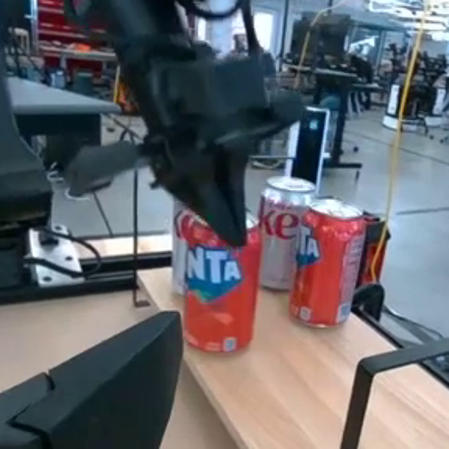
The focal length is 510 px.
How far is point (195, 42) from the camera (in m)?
0.352
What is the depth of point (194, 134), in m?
0.359
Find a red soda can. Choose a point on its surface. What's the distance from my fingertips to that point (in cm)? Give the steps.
Where the fingertips would meet: at (344, 335), depth ≈ 10.9 cm
Red soda can: at (331, 231), depth ≈ 47.8 cm
Ahead = object depth - fingertip depth = 47.8 - 10.9 = 36.9 cm
Right of the fingertips ≈ 2.3 cm
Down from the fingertips ≈ -3.5 cm
Total distance = √(ahead² + right² + down²) = √(36.9² + 2.3² + (-3.5)²) = 37.1 cm
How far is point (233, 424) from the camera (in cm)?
38.3
